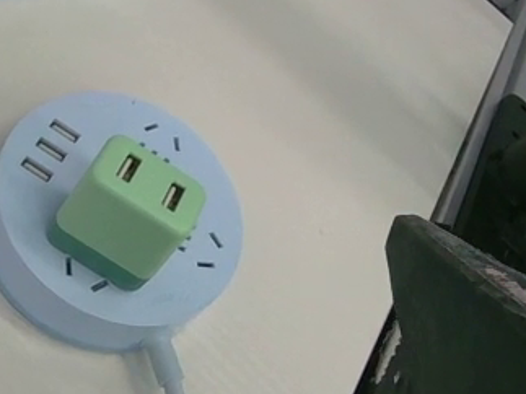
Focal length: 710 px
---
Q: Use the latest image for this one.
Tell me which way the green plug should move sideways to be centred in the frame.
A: right
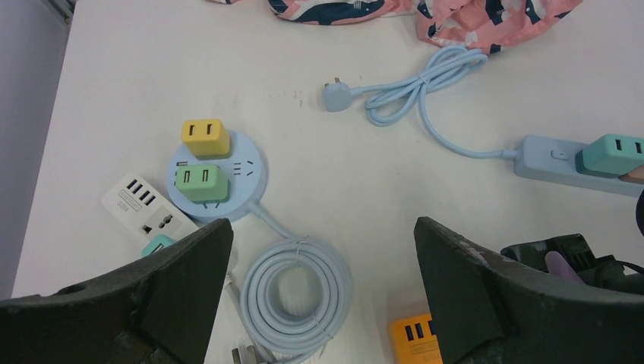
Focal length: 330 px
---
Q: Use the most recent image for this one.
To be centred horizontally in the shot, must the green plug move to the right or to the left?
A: right
